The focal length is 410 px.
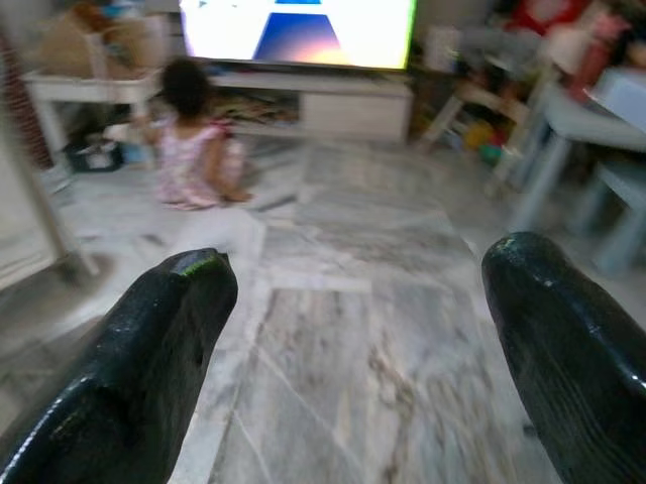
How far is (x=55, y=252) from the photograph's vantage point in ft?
3.066

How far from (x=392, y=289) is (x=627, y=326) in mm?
1234

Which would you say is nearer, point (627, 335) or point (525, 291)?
point (627, 335)

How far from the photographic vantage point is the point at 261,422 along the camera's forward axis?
912 mm

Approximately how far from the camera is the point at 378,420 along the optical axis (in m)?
0.928

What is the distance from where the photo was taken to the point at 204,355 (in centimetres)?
8.7

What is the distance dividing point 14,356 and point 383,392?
0.934 m

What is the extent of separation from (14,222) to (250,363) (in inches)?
24.50

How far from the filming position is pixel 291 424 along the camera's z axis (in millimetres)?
913

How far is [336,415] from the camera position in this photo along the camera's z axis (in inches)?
36.70

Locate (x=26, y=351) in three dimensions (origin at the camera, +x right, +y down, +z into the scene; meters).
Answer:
(-0.769, 0.296, 1.047)

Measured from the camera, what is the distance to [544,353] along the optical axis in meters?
0.075

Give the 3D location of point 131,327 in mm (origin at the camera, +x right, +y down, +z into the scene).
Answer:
(-30, 14, 63)

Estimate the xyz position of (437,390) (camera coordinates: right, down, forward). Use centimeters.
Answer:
(27.7, 37.6, 99.5)

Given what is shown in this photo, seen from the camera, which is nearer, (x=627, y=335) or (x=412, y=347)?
(x=627, y=335)

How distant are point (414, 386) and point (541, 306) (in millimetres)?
1008

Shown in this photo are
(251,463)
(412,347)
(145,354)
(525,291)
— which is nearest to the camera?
(145,354)

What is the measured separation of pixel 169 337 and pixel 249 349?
3.466 ft

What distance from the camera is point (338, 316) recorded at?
1.179 m

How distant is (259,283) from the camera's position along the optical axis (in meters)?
1.275

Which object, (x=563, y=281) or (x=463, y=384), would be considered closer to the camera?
(x=563, y=281)

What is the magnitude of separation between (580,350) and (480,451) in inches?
38.48

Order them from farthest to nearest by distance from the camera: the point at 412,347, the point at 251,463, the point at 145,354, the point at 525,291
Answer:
1. the point at 412,347
2. the point at 251,463
3. the point at 525,291
4. the point at 145,354
